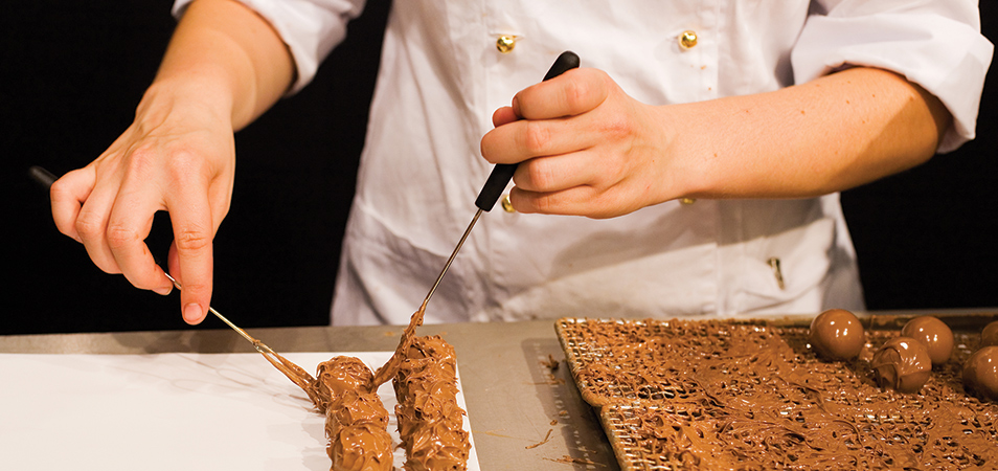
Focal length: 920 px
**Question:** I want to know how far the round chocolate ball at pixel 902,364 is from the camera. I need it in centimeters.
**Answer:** 46 cm

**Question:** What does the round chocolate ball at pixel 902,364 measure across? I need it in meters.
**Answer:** 0.03 m

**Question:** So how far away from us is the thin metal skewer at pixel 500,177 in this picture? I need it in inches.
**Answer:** 18 in

